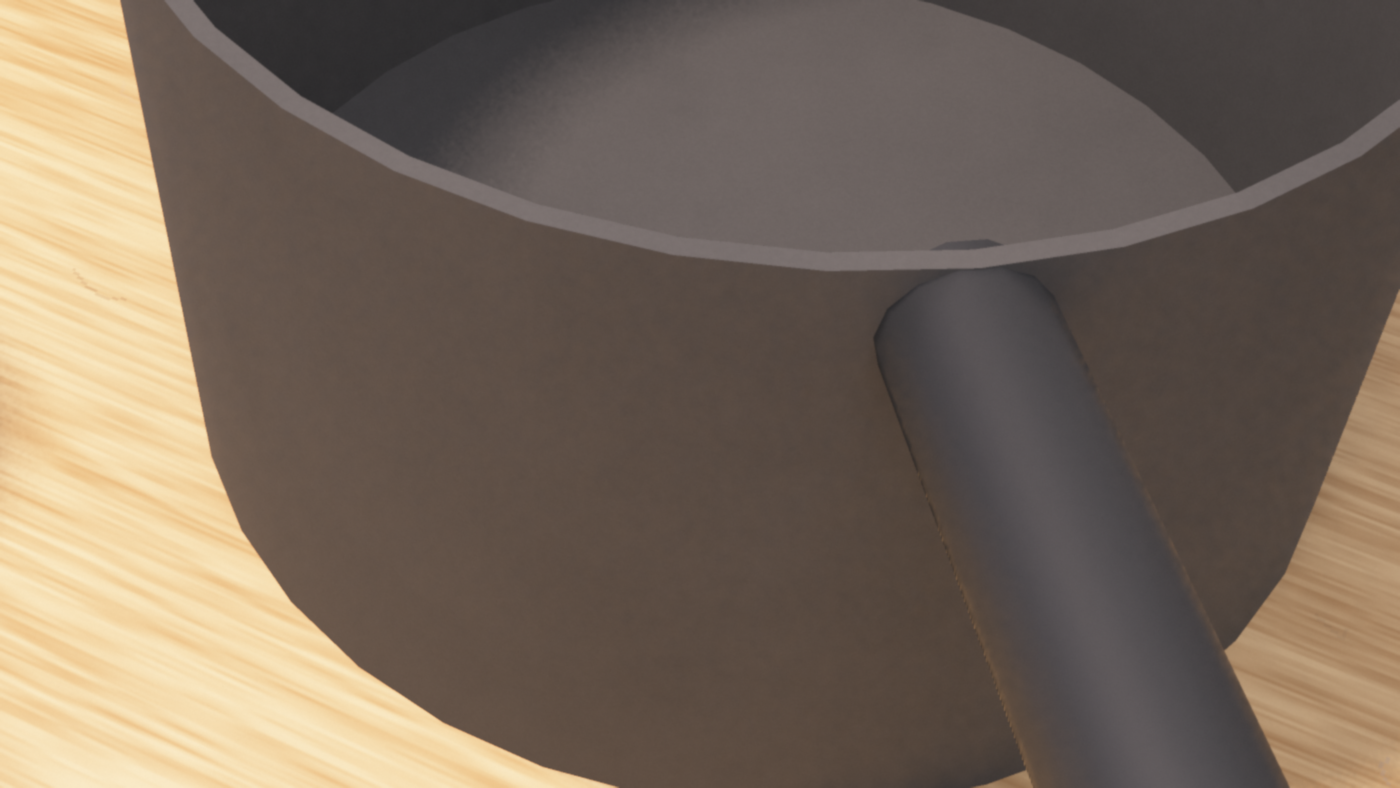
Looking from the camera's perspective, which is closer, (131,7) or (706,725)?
(131,7)

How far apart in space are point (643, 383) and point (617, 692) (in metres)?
0.067

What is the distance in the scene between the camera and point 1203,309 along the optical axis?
301 millimetres

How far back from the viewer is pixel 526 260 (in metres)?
0.288

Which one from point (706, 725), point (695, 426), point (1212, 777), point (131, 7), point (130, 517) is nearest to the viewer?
point (1212, 777)

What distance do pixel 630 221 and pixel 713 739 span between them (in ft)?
0.398

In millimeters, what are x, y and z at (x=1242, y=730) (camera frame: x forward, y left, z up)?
(225, -49, -31)

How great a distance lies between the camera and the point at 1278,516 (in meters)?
0.365

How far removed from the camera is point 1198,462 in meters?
0.329

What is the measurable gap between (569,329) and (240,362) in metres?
0.075

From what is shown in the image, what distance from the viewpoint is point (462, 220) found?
0.288 m

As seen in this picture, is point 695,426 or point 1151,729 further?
point 695,426

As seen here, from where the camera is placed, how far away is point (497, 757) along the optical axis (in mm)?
371

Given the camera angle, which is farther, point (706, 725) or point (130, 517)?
point (130, 517)

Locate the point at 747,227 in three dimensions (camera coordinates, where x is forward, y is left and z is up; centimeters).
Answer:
(44.4, -0.8, 3.0)

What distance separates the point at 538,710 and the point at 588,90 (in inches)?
5.88

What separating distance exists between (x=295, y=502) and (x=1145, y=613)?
16.3 centimetres

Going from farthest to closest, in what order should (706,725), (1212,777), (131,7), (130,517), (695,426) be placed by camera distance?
(130,517), (706,725), (131,7), (695,426), (1212,777)

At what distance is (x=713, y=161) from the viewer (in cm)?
45.5

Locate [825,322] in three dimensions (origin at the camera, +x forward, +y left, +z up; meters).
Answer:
(0.286, -0.014, 0.008)

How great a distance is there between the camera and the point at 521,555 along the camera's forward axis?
0.332 meters

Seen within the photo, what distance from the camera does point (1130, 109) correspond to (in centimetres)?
47.0

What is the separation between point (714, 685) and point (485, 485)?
46 millimetres
